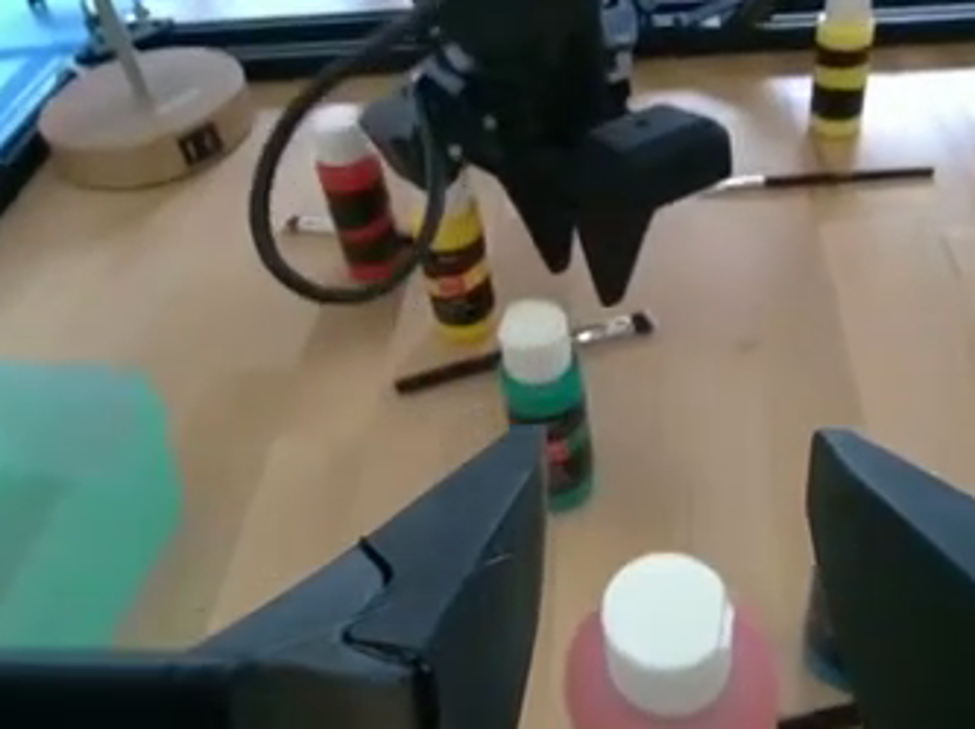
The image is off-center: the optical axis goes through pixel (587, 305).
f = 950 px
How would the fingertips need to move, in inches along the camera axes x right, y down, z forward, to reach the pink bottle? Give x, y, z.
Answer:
(0.3, 2.3, 3.3)
